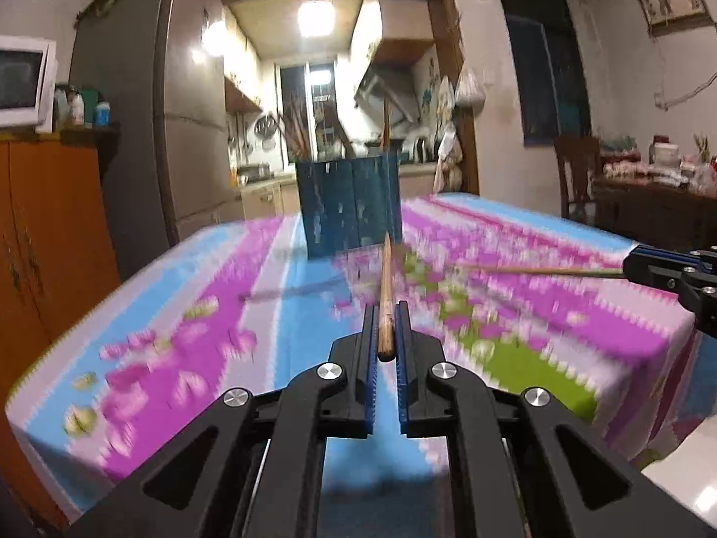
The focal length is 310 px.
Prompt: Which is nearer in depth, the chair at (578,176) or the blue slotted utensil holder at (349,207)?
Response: the blue slotted utensil holder

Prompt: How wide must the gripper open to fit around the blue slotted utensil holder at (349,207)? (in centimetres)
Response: 14.5cm

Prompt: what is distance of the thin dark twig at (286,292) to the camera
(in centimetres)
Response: 32.0cm

